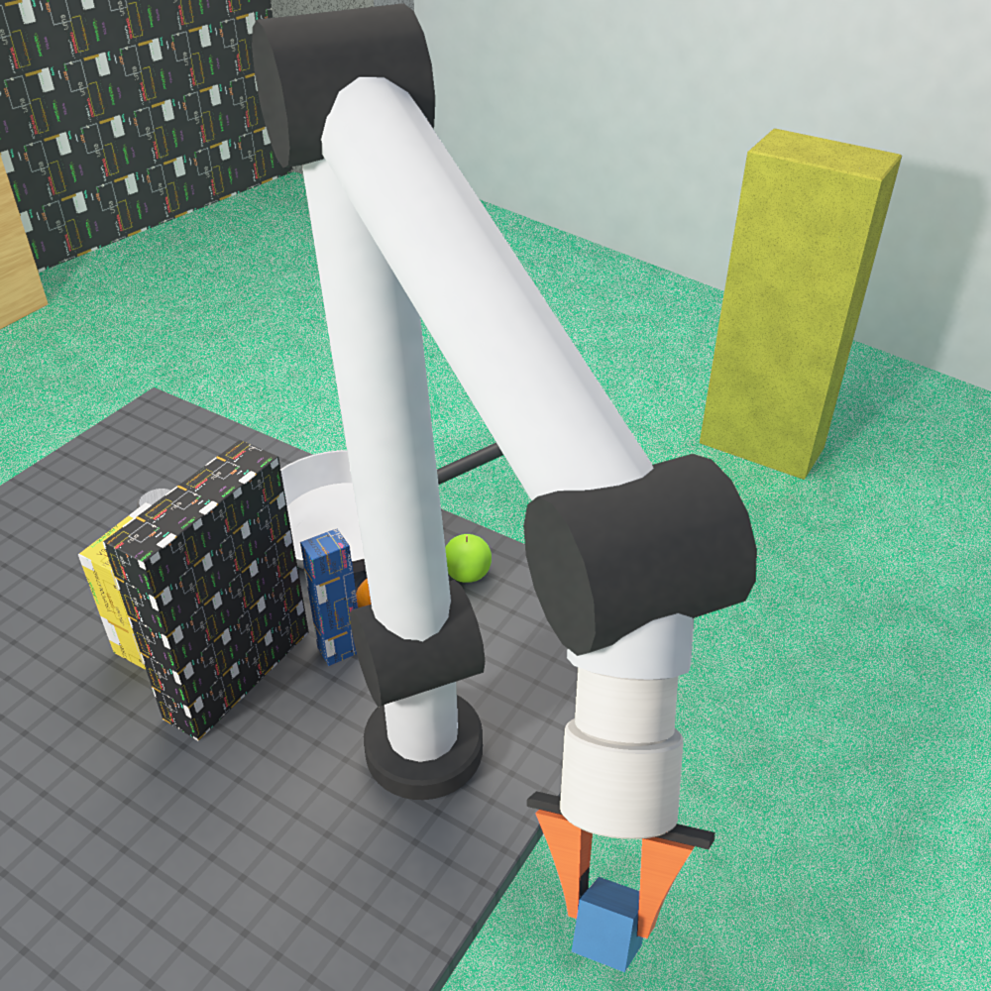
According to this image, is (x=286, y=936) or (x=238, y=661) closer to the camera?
(x=286, y=936)

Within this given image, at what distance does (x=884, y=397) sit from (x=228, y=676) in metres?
2.333

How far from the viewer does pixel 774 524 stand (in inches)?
99.36

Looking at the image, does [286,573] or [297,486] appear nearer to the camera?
[286,573]

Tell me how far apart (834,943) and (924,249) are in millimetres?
1982

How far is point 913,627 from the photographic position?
7.425ft

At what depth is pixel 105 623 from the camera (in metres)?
1.226

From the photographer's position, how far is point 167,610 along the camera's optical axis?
1036 millimetres

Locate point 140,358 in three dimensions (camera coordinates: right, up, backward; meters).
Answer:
(-1.082, 0.418, -3.096)

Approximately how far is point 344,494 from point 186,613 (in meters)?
0.458

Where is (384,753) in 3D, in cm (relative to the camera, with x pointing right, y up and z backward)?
(-12.2, -28.2, -111.0)

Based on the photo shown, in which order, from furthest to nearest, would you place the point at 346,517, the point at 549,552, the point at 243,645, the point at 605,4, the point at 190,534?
the point at 605,4 → the point at 346,517 → the point at 243,645 → the point at 190,534 → the point at 549,552

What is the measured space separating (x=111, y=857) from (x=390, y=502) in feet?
1.644

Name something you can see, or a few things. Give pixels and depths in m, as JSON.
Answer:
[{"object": "block", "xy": [607, 925], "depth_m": 0.644}]

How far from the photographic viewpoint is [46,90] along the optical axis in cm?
326.2

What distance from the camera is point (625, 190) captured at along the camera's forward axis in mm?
3484

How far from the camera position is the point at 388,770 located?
3.587 feet

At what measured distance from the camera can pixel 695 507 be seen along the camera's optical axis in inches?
23.68
